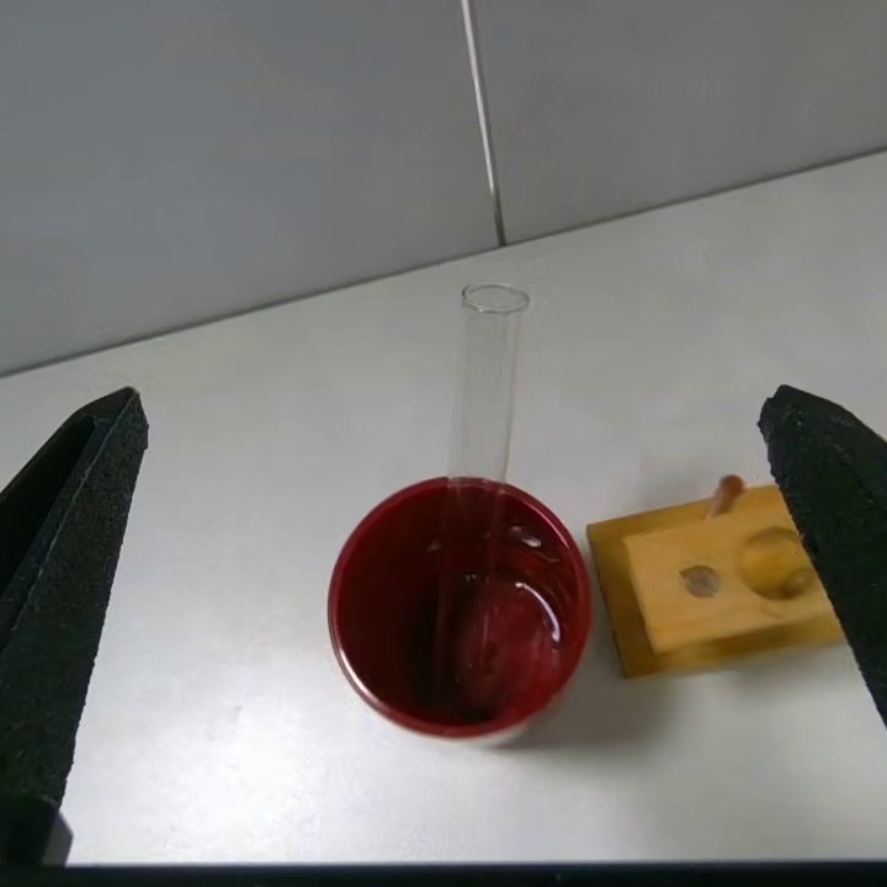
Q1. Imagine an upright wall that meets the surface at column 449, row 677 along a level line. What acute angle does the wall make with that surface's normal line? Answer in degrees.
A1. About 13 deg.

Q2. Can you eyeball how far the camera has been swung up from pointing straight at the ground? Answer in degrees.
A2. About 26 deg.

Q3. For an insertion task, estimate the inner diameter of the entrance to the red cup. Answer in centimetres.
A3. About 8 centimeters.

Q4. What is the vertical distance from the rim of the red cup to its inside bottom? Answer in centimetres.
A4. About 9 centimeters.

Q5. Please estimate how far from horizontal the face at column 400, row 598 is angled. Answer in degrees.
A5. About 82 deg.

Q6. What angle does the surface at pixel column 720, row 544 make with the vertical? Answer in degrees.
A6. About 85 deg.

